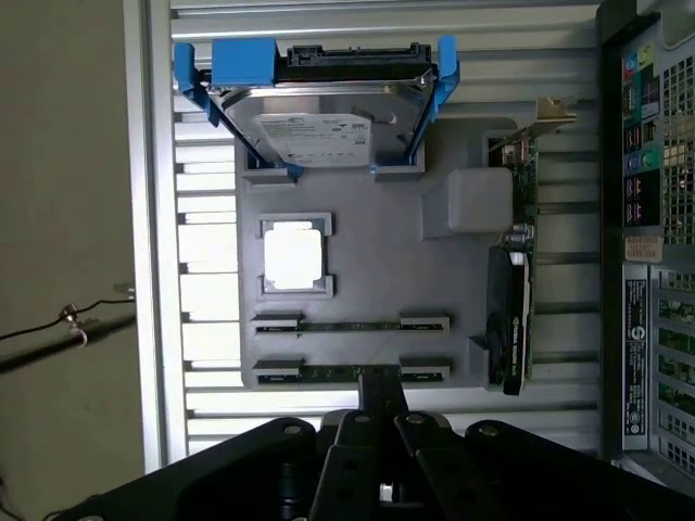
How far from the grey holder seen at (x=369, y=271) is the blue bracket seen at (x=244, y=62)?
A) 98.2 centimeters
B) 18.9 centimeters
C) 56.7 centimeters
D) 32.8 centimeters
B
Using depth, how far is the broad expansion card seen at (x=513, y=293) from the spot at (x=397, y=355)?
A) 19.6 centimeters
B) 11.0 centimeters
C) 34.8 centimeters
B
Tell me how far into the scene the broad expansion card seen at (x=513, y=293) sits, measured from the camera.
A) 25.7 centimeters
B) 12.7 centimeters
A
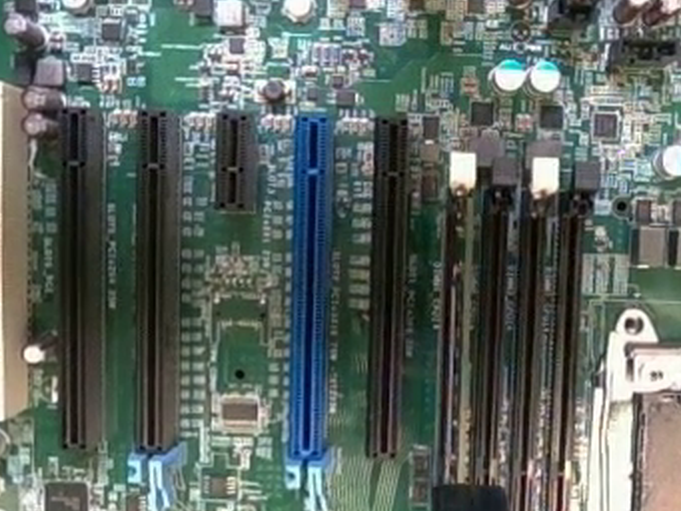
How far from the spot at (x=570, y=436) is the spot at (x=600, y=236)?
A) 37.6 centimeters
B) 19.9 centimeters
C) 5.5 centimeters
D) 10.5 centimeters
C
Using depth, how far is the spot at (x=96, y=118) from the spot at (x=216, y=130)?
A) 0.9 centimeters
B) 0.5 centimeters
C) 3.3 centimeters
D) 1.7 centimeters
C
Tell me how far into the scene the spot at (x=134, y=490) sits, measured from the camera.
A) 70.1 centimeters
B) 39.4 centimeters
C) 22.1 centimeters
C
